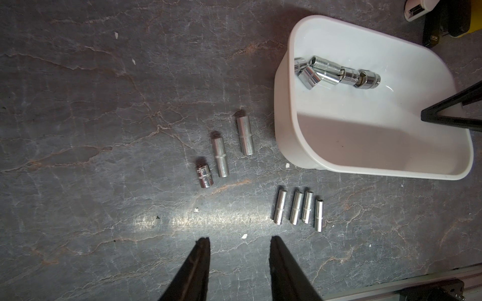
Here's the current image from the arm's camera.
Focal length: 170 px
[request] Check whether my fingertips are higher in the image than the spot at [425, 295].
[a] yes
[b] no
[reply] [a]
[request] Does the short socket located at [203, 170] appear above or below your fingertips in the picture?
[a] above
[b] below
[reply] [a]
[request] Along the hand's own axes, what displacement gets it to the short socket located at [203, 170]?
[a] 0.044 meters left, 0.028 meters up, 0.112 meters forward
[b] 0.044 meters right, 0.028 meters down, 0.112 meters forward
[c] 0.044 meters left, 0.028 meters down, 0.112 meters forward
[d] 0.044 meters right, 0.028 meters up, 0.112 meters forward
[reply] [c]
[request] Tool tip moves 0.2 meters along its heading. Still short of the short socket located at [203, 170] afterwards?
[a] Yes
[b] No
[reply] [b]
